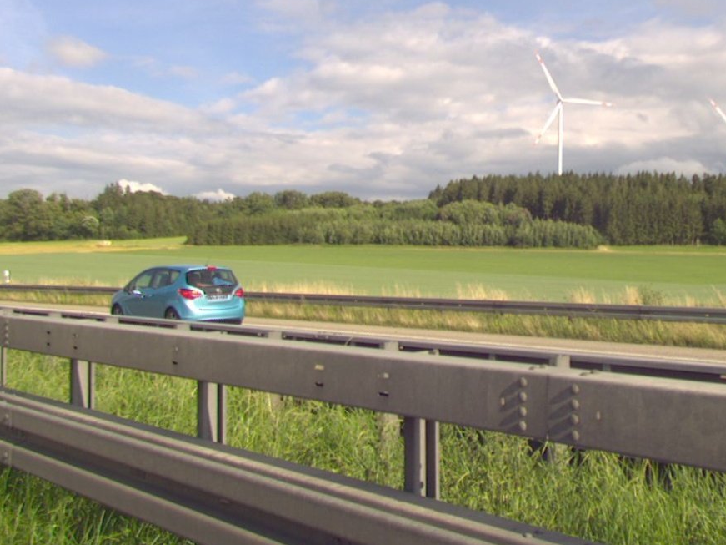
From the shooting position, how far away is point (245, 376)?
42.7 feet

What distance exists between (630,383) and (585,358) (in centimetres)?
286

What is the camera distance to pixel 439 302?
2133cm

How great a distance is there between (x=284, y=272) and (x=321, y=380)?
223 inches

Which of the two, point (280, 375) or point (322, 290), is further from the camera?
point (322, 290)

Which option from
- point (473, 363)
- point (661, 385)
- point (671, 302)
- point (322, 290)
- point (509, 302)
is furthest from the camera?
point (509, 302)

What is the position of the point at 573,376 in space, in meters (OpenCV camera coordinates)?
(3.03, 1.47, 11.75)

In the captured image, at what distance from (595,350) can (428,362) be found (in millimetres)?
3484

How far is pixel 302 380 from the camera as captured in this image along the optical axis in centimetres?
1226

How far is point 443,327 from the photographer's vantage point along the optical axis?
20900mm

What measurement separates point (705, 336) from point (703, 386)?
5697 mm

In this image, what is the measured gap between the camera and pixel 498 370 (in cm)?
1284

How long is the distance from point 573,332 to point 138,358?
8.91m

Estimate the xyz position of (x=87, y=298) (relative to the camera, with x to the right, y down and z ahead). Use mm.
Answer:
(-11344, 1023, 36477)

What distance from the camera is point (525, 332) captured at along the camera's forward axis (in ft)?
62.0

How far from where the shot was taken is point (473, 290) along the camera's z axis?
21.0 metres

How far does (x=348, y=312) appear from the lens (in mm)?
24491

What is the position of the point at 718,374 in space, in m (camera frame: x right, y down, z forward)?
(5.14, 1.45, 11.58)

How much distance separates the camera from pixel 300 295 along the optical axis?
17378 mm

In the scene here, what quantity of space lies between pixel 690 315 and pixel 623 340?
4.90 feet

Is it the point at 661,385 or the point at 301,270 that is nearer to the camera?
the point at 661,385

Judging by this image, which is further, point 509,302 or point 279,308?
point 509,302

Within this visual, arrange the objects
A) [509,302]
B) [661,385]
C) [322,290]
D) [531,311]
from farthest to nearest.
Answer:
[509,302], [531,311], [322,290], [661,385]
